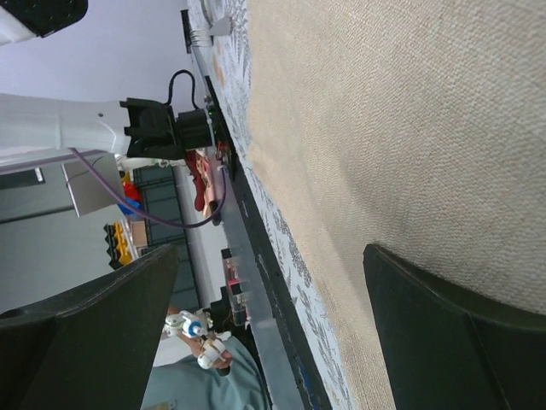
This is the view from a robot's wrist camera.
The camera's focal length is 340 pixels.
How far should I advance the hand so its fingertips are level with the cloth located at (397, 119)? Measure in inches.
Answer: 0.5
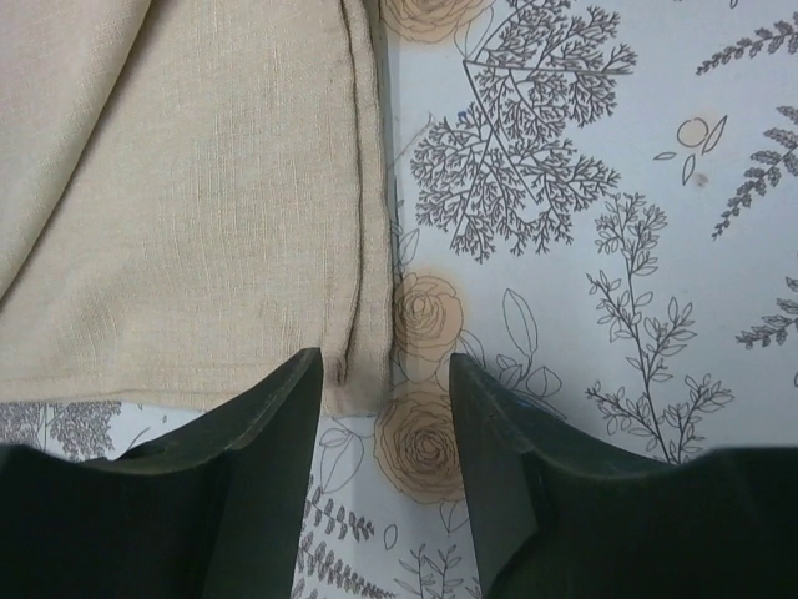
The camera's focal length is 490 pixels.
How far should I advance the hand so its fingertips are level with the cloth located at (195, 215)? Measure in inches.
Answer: 2.5
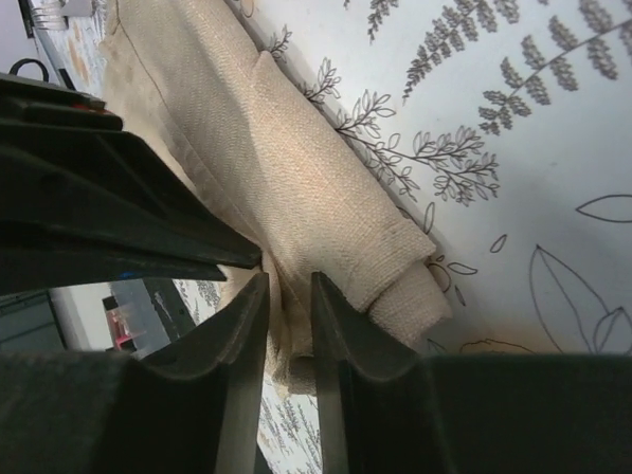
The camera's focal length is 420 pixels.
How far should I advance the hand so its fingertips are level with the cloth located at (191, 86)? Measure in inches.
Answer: 3.3
